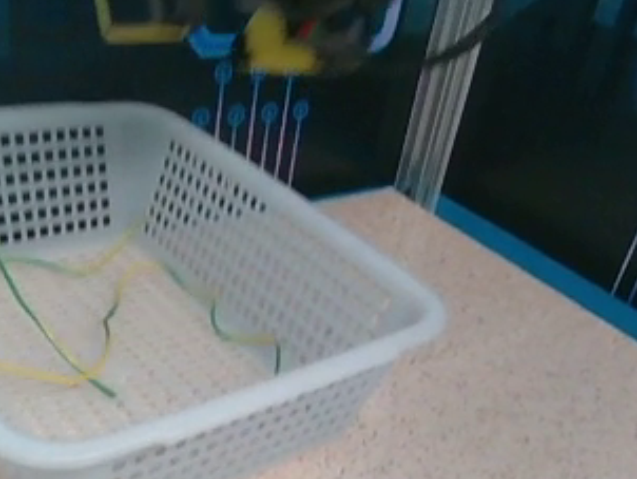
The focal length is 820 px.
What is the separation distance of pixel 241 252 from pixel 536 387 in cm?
23.8

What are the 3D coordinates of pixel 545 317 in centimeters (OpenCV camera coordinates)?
(19.4, 6.7, 69.4)

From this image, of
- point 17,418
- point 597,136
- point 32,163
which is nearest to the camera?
point 17,418

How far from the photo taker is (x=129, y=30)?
39.7 cm

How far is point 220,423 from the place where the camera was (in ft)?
1.15

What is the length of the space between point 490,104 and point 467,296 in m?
0.24

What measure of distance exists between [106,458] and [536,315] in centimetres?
46.4

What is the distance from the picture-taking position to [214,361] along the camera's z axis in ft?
1.79

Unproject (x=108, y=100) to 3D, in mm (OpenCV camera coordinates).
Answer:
(-163, -107, 659)

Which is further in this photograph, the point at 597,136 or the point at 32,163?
the point at 597,136

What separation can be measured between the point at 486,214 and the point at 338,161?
0.17 meters

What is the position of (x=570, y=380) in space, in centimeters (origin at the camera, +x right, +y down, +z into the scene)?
(19.2, 10.8, 61.3)

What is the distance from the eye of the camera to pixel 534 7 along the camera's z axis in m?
0.79

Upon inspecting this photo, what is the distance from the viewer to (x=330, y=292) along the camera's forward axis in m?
0.52

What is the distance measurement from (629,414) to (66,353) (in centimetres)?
39.8

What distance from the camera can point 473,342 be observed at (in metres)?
0.64

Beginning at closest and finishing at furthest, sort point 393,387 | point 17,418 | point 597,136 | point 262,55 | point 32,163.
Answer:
point 17,418, point 262,55, point 393,387, point 32,163, point 597,136

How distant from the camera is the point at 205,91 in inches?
28.05

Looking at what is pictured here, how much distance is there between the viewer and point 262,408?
1.192 ft

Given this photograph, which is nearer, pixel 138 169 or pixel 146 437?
pixel 146 437

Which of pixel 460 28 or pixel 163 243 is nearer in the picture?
pixel 163 243

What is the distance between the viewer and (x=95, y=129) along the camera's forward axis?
2.099ft

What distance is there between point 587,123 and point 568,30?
0.09 metres
